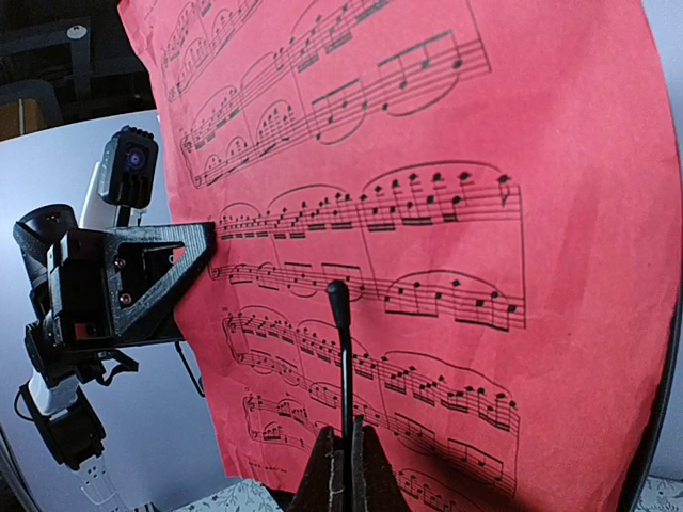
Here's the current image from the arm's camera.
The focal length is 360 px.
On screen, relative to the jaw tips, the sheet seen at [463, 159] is higher.
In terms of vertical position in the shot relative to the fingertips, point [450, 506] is further down.
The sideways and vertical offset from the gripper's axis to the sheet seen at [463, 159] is 24 mm right and 74 mm up.
